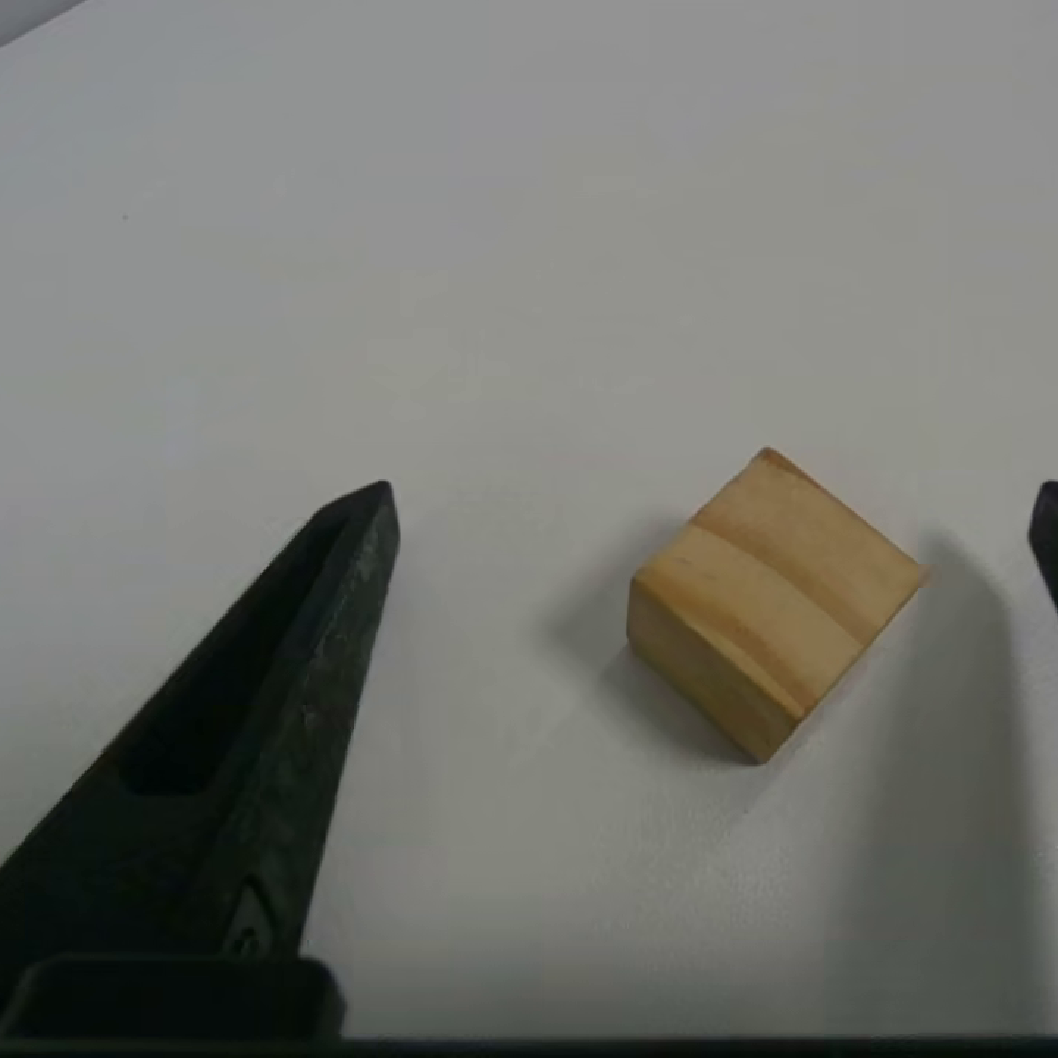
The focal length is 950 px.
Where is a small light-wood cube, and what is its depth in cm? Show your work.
Position in the image: (776, 585)
Edges: (686, 526), (845, 670)
Span in pixels = √((845 − 686)² + (670 − 526)²) = 215 px
Real span ≈ 2.5 cm
Distance = focal length × real span / span in pixels = 950 × 2.5 / 215 = 11.0 cm
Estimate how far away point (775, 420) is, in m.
0.149
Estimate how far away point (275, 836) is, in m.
0.082
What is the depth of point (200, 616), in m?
0.134
